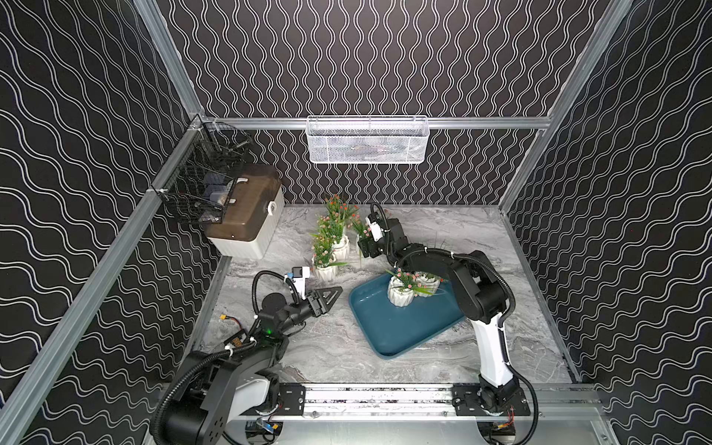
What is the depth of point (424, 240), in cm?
111.4
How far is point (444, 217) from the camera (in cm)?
119.2
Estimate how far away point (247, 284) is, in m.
0.986
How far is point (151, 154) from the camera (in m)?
0.733
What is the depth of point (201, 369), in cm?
47.9
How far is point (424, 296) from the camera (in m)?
0.949
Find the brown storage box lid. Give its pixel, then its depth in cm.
(260, 183), 101.1 cm
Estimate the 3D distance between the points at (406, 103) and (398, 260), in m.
0.537
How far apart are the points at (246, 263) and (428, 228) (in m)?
0.741
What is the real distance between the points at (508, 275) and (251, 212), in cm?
93.9
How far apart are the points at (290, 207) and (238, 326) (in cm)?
54.0
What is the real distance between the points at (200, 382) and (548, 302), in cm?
107.6
